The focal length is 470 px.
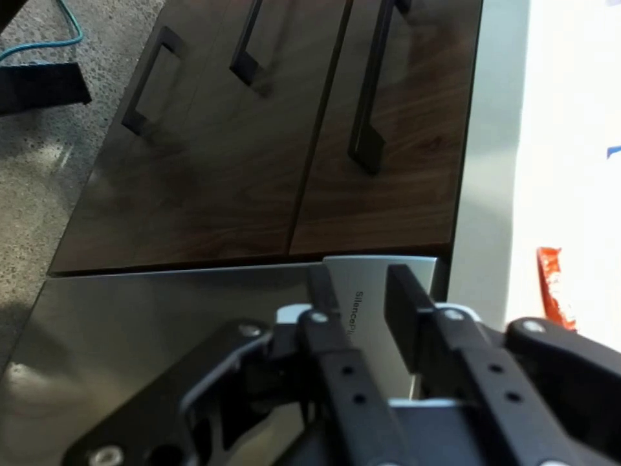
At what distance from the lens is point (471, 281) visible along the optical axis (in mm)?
307

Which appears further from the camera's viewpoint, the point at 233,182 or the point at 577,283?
the point at 233,182

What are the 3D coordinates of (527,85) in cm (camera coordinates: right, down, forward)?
(15.5, -10.6, 35.4)

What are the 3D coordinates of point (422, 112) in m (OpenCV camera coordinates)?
(0.092, -0.100, 0.403)

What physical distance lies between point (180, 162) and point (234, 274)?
0.263 m

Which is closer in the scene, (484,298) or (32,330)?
(484,298)

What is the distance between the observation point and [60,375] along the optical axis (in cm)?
63.1

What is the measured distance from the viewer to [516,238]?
0.309 metres

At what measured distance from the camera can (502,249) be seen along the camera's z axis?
307mm

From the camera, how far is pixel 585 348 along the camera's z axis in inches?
4.58

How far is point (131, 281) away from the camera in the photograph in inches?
23.34

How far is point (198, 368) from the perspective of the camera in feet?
0.336

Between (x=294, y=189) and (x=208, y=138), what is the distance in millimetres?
221

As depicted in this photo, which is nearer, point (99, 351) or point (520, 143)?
point (520, 143)

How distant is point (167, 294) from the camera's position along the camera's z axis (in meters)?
0.523

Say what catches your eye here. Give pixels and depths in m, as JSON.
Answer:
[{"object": "red packet", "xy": [555, 288], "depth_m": 0.327}]

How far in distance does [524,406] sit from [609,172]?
517 mm

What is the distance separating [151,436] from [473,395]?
0.200 feet
